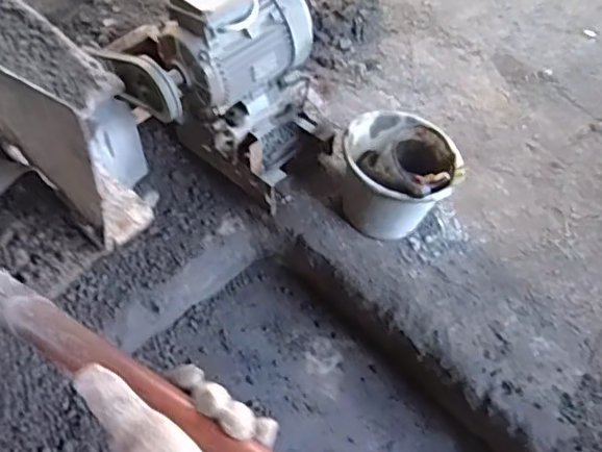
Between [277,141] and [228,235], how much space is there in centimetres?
24.7

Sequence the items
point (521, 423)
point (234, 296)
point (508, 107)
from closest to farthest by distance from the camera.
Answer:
point (521, 423) < point (234, 296) < point (508, 107)

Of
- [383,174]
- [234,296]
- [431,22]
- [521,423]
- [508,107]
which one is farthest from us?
[431,22]

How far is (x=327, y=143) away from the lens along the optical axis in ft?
4.719

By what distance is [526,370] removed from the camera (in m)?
1.178

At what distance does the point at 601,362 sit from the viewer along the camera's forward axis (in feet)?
3.928

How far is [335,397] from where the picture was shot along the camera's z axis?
4.325 feet

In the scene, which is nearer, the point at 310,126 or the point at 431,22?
the point at 310,126

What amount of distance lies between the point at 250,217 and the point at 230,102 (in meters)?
0.305

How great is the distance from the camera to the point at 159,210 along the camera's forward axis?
139.9 cm

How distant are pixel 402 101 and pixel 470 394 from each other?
0.809 metres

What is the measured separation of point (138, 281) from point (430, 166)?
693 mm

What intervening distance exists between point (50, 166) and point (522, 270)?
106.1 cm

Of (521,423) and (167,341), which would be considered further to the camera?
(167,341)

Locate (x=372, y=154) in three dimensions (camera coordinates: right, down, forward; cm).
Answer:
(15.8, -15.8, 132.2)

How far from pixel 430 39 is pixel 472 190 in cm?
53.5

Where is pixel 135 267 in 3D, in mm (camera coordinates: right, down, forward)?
(-369, 92, 1329)

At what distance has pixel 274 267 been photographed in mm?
1455

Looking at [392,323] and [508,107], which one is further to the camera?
[508,107]

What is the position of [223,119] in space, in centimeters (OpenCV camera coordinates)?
(-16.5, -22.7, 126.5)

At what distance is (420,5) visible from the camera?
179.2cm

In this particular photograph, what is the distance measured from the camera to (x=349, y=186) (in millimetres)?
1409

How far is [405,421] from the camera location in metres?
1.294
